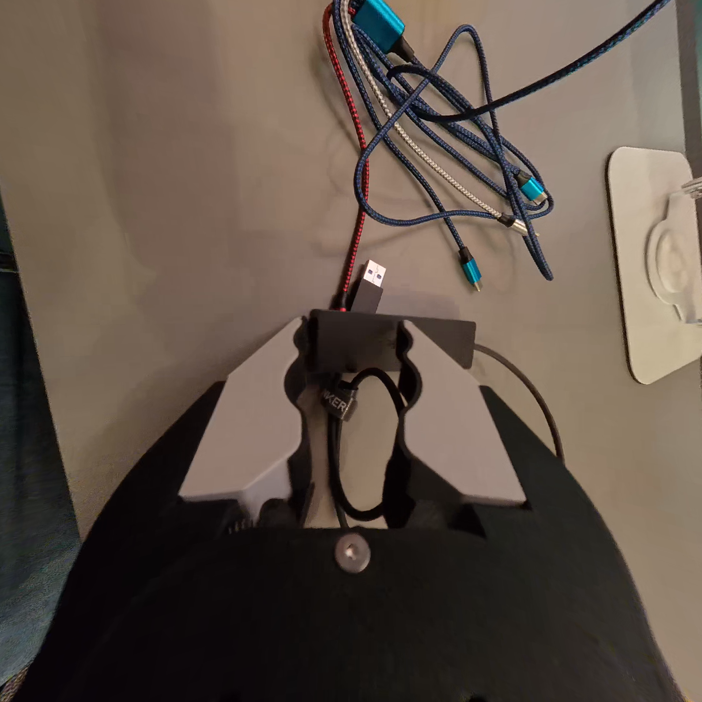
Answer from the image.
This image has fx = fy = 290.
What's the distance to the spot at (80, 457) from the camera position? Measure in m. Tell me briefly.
Looks like 0.12 meters.
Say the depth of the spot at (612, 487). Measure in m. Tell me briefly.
I'd say 0.27 meters.
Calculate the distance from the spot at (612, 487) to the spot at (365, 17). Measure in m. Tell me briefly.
I get 0.40 meters.
